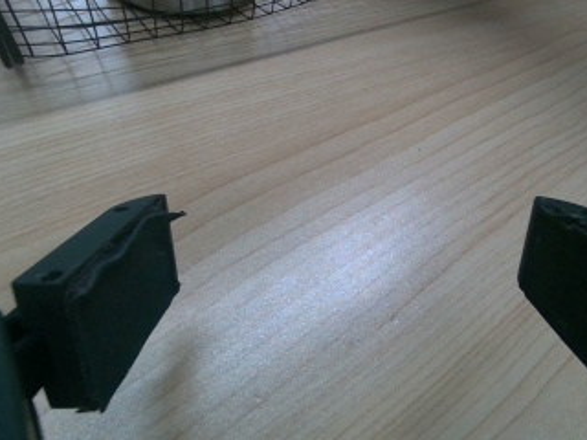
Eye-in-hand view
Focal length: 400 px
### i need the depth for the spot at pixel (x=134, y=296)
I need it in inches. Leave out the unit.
3.2

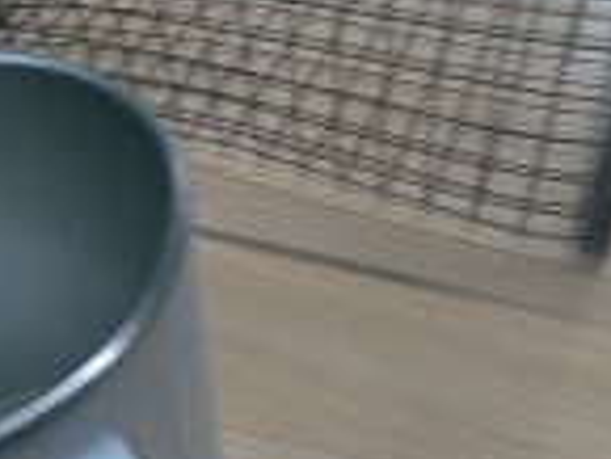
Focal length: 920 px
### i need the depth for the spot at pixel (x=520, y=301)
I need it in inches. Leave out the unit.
9.6

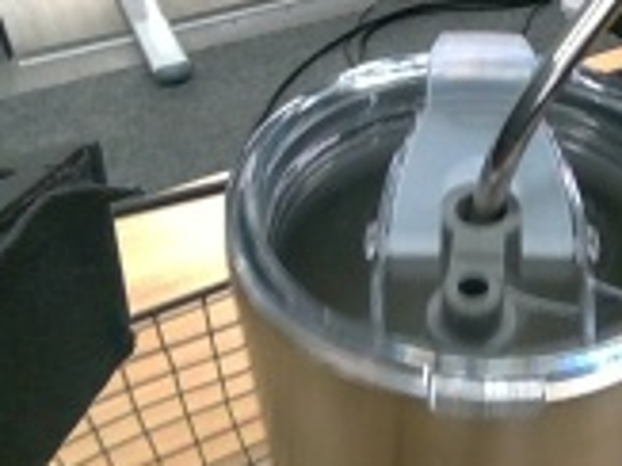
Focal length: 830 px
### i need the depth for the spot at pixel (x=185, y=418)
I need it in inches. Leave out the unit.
12.0

